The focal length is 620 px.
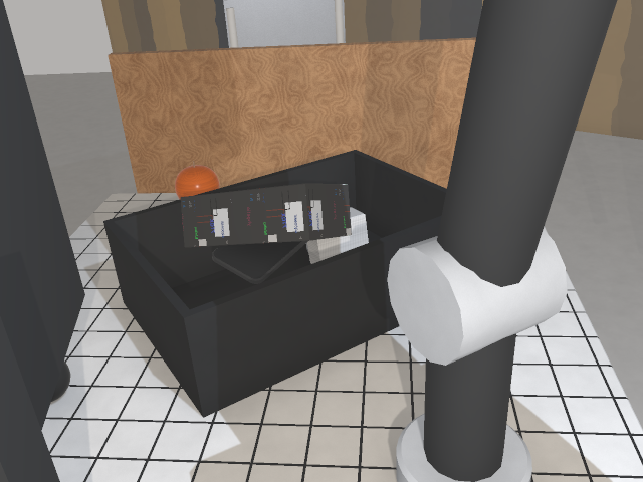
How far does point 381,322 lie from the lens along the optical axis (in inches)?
28.08

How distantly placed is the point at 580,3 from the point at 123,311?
66.2cm

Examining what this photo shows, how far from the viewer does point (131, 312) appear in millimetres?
788

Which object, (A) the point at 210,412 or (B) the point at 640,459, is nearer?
(B) the point at 640,459

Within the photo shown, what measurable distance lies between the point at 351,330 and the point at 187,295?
245mm

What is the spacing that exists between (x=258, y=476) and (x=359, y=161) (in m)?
0.504

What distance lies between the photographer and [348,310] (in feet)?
2.217

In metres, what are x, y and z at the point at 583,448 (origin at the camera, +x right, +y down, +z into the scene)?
(0.234, 0.186, 0.556)

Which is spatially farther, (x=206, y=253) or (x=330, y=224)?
(x=206, y=253)

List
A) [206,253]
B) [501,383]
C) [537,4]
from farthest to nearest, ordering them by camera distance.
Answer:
[206,253] > [501,383] > [537,4]

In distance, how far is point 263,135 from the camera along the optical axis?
47.55 inches

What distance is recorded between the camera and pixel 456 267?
39.5 cm

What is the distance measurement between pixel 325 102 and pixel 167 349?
649 millimetres

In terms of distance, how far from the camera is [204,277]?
33.64 inches

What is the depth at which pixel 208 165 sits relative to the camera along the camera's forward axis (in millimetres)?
1249

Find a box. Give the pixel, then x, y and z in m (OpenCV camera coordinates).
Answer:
[266,215], at (-0.060, -0.028, 0.678)

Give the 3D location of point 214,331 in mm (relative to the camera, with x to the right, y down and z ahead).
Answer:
(-101, 86, 587)

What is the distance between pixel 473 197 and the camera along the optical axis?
367 millimetres
